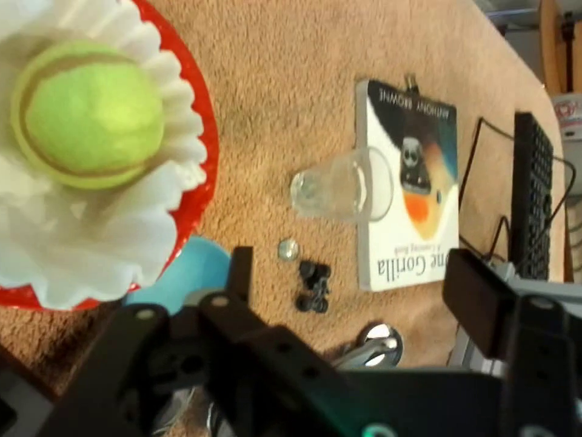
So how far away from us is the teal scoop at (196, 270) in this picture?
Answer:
Somewhere near 263 mm.
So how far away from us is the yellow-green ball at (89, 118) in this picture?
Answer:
Somewhere near 173 mm.
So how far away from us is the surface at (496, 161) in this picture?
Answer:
Somewhere near 617 mm.
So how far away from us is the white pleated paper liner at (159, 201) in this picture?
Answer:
Somewhere near 193 mm.
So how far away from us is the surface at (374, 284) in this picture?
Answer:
Somewhere near 390 mm.
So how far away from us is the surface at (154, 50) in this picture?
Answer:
Somewhere near 206 mm.
